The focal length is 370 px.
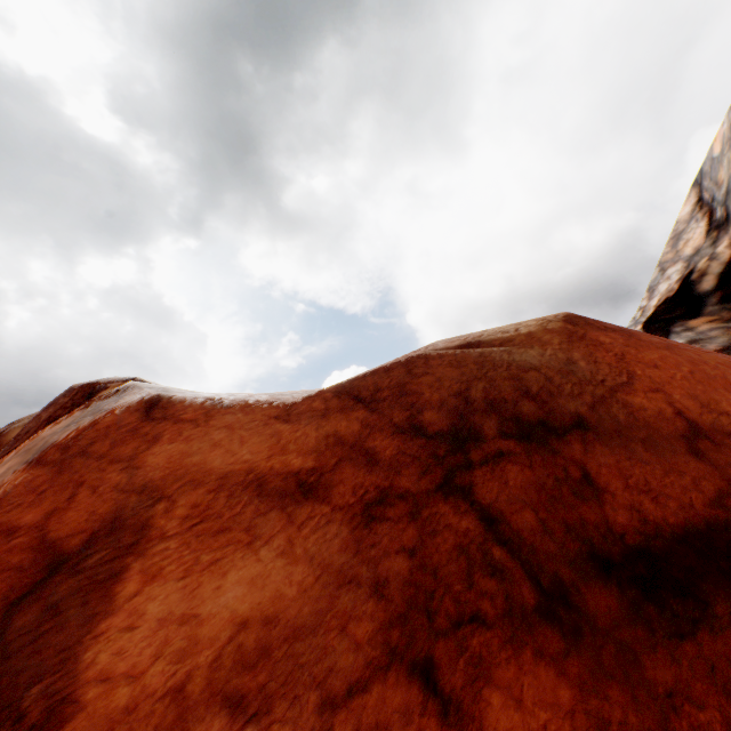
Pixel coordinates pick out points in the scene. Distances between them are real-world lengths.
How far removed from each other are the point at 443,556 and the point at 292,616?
3.31ft

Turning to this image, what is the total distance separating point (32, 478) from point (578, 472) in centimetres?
407

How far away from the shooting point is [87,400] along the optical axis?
7324 mm

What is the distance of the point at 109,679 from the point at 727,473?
3698 millimetres

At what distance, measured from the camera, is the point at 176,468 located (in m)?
2.96

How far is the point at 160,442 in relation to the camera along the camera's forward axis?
3.21 m

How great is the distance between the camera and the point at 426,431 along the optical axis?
3260 millimetres

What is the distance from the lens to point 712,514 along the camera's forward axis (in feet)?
7.05

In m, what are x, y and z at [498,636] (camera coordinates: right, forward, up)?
(0.69, 1.90, -1.41)

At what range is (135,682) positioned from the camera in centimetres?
183

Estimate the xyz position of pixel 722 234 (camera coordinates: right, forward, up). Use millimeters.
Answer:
(11177, 11445, 4095)

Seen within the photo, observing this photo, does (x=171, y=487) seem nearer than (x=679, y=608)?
No

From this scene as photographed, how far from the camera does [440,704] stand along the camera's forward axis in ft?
5.60

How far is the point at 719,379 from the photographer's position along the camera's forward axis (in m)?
2.77

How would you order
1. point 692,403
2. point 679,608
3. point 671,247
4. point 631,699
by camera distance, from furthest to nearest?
1. point 671,247
2. point 692,403
3. point 679,608
4. point 631,699

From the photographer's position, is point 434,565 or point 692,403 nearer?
point 434,565

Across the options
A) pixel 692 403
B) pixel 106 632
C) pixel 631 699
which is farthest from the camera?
pixel 692 403

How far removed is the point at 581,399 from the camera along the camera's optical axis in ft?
9.48

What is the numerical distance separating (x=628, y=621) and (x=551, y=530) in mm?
524

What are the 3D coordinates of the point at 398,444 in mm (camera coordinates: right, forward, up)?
(295, 3309, -719)

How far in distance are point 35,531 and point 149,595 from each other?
1.00 metres

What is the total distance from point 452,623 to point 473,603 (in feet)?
0.51

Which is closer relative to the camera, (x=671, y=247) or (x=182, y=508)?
(x=182, y=508)
